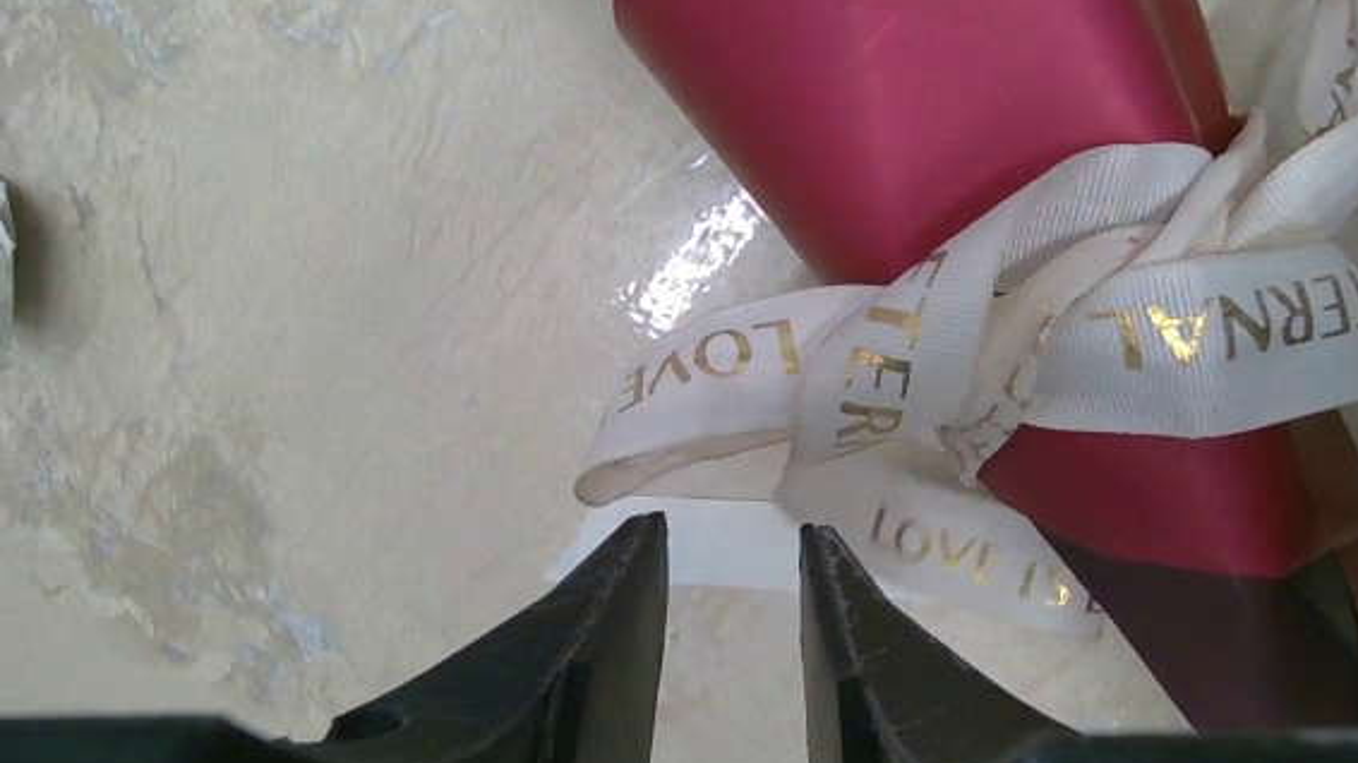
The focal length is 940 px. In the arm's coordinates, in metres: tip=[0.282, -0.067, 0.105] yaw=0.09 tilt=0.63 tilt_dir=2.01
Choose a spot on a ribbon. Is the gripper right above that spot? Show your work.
Ribbon: pixel (1160, 289)
Going straight down, the gripper lands at: (835, 391)
Error right in the image ~ 0.060 m
Error up in the image ~ 0.042 m
Image right, in the arm's axes = (cos(yaw), sin(yaw)) = (cos(0.09), sin(0.09)) = (0.996, 0.090)
Image up, in the arm's axes = (-sin(yaw), cos(yaw)) = (-0.090, 0.996)
Move = error right * image right + error up * image up = 0.060 * (0.996, 0.090) + 0.042 * (-0.090, 0.996) = (0.056, 0.047) m
Target = tip + move = (0.282, -0.067) + (0.056, 0.047) = (0.338, -0.020) m
Length of the move = sqrt(0.056**2 + 0.047**2) = 0.073 m
Lined up (within 0.02 m)? 0.073 >= 0.02, so no
